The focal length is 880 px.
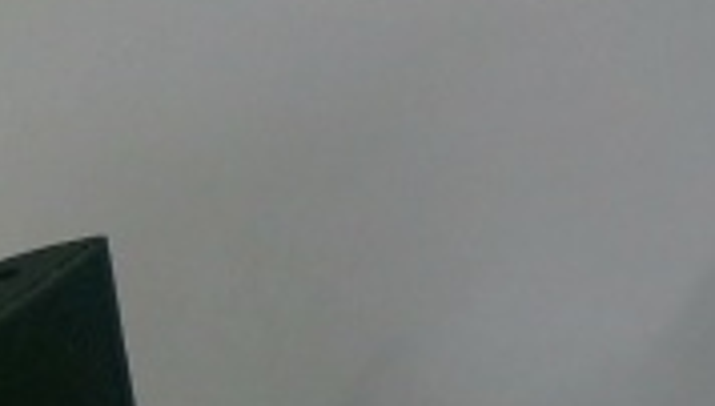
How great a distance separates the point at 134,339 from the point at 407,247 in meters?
0.045

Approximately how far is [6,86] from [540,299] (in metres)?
0.105

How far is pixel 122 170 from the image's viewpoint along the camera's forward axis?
0.159m

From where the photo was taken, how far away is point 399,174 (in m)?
0.152

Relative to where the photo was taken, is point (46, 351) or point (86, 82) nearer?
point (46, 351)

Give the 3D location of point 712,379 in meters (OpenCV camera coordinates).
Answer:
(0.054, 0.027, 0.125)

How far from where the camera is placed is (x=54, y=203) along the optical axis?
0.157 meters

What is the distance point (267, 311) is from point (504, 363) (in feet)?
0.126

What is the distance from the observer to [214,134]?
0.162m

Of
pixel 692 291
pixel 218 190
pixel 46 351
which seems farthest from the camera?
pixel 218 190

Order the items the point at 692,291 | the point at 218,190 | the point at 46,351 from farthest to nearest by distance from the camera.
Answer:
1. the point at 218,190
2. the point at 692,291
3. the point at 46,351

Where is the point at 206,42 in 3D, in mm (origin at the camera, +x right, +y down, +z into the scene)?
(-27, -30, 174)

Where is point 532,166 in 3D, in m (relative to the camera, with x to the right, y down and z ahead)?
(0.031, -0.006, 0.151)

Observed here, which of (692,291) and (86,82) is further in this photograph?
(86,82)

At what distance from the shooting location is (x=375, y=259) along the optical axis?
0.144m

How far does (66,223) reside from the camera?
15.5 cm

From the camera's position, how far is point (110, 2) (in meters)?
0.182

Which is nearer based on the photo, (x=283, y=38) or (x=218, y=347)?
(x=218, y=347)

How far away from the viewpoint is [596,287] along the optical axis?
0.447 feet

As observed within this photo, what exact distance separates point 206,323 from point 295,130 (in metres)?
0.039

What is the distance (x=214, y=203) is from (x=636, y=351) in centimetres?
7.4

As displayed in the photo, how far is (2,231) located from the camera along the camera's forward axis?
155 millimetres

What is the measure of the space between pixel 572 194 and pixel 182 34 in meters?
0.080
